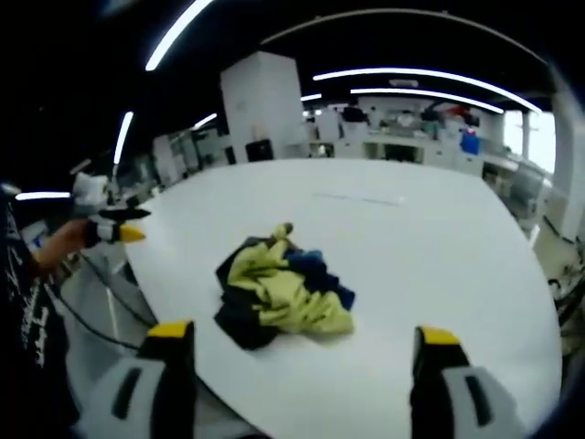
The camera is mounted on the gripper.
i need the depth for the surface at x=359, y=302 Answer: 25.8 centimetres
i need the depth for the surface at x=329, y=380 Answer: 16.8 centimetres
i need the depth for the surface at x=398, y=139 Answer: 205.8 centimetres
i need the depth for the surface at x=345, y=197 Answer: 58.8 centimetres
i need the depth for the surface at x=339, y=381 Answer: 16.5 centimetres
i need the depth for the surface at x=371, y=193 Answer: 59.0 centimetres
